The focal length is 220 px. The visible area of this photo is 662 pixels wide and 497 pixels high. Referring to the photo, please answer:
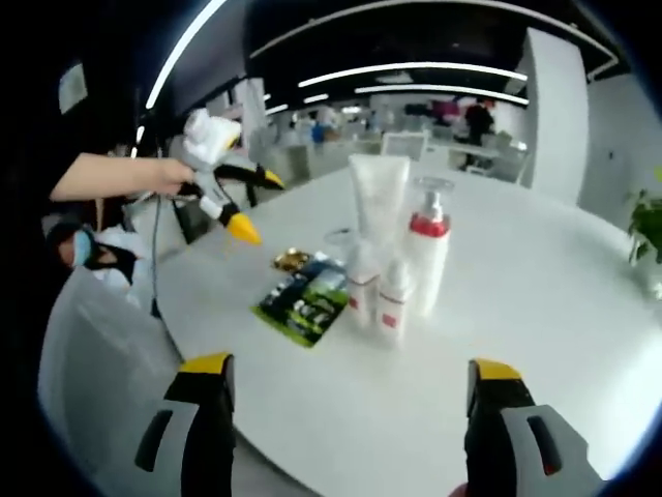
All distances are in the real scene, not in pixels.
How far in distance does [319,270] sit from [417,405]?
0.25 metres

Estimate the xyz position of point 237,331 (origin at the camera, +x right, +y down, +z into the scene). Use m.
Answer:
(-0.145, 0.098, 0.262)

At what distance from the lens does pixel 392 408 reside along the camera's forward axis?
0.555 feet

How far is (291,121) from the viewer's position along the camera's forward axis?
314.5 centimetres

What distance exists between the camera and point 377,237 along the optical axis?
0.763ft

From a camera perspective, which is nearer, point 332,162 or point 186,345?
point 186,345

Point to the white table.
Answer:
(538, 312)

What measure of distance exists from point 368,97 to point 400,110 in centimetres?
61.1

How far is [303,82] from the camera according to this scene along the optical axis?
3045 mm

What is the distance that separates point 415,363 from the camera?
0.678 ft

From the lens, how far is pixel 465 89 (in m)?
2.67

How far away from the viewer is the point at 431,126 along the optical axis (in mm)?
3058

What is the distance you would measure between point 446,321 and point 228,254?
17.47 inches

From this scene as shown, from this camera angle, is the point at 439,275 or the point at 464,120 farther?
the point at 464,120

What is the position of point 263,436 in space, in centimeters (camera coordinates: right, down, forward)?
(-7.7, 17.0, 14.9)

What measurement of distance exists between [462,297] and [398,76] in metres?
4.14

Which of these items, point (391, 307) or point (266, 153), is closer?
point (391, 307)

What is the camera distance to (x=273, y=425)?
0.16 metres
